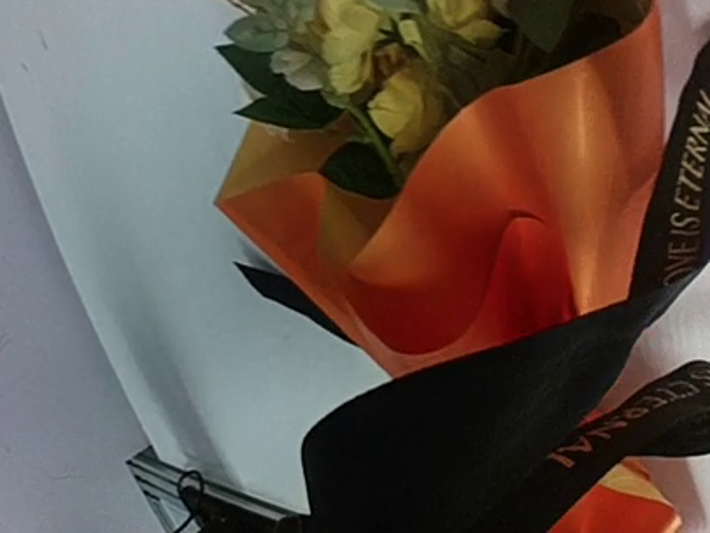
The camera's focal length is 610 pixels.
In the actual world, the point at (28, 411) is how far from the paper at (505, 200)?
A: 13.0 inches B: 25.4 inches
B: 25.4 inches
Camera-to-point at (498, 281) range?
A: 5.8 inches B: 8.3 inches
B: 8.3 inches
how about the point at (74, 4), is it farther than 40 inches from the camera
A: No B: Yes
A: No
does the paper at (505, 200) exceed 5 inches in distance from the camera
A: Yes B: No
A: Yes
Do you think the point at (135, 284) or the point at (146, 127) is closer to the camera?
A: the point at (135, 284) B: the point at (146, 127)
B: the point at (146, 127)
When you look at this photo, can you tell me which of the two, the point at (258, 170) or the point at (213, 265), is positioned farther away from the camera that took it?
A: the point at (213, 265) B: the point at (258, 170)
A: the point at (213, 265)
